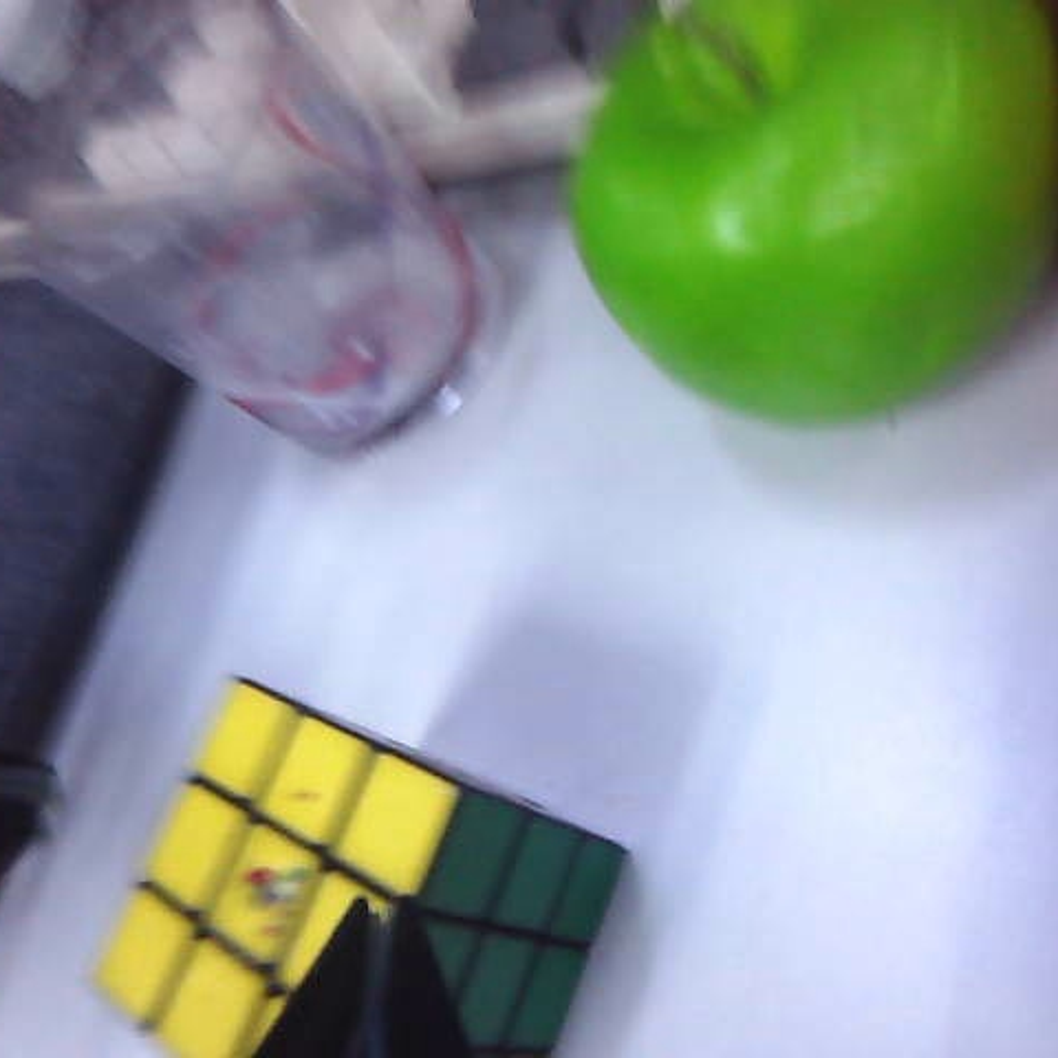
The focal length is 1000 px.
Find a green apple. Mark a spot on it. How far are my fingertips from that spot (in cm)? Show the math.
Where the fingertips would meet: pixel (381, 916), depth ≈ 9.6 cm
Green apple: pixel (818, 181), depth ≈ 14.4 cm
Ahead = object depth - fingertip depth = 14.4 - 9.6 = 4.8 cm
Right of the fingertips ≈ 5.8 cm
Down from the fingertips ≈ -8.6 cm
Total distance = sqrt(ahead^2 + right^2 + down^2) = sqrt(4.8^2 + 5.8^2 + (-8.6)^2) = 11.4 cm
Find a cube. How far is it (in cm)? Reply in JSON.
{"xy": [303, 816], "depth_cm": 16.2}
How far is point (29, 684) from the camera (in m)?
0.291
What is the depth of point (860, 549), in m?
0.189
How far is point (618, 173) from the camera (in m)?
0.165
